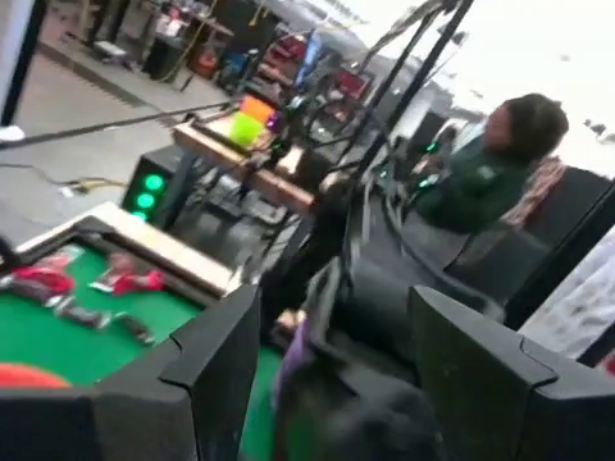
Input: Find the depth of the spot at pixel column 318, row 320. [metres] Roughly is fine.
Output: Around 0.22 m.
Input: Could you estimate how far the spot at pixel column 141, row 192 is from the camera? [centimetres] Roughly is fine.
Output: Estimated at 219 cm.
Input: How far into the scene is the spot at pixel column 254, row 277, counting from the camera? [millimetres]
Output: Around 887 mm.
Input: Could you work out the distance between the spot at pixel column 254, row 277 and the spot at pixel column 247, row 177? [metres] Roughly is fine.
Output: approx 0.89 m
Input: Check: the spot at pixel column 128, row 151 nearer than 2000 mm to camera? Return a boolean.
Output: False
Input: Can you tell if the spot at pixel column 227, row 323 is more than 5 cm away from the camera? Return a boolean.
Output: True
